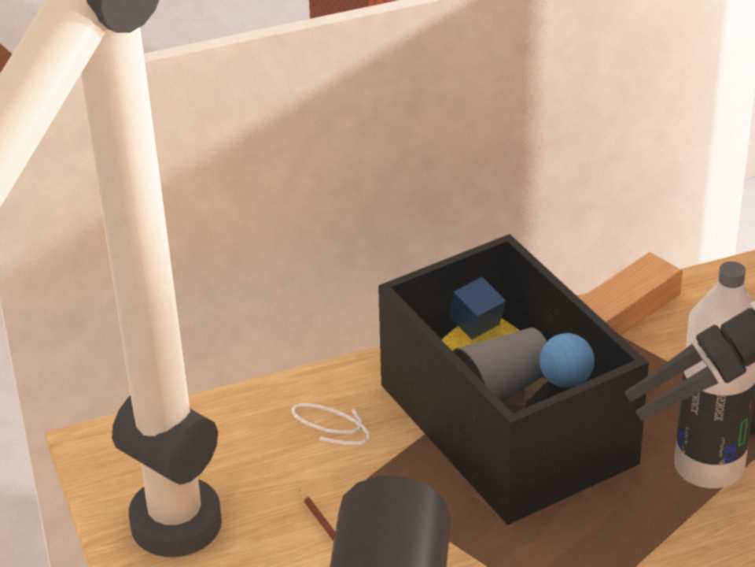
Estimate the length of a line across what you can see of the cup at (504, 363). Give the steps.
Actual size ≈ 7.4 cm
Edges: (497, 337), (513, 394)
Apparent size = sqrt((513 - 497)^2 + (394 - 337)^2) = 59 px
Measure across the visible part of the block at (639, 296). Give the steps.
Actual size ≈ 7.2 cm
Edges: (621, 270), (651, 313)
Apparent size = sqrt((651 - 621)^2 + (313 - 270)^2) = 52 px
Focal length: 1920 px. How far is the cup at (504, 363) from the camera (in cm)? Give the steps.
Distance = focal length * actual size / apparent size = 1920 * 7.4 / 59 = 240.8 cm
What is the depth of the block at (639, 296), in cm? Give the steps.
Distance = focal length * actual size / apparent size = 1920 * 7.2 / 52 = 265.8 cm
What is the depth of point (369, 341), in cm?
283.5
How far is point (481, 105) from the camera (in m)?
2.645
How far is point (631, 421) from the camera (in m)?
2.357
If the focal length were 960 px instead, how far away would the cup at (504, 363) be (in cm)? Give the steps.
Distance = focal length * actual size / apparent size = 960 * 7.4 / 59 = 120.4 cm
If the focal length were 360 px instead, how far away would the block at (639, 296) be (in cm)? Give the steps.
Distance = focal length * actual size / apparent size = 360 * 7.2 / 52 = 49.8 cm
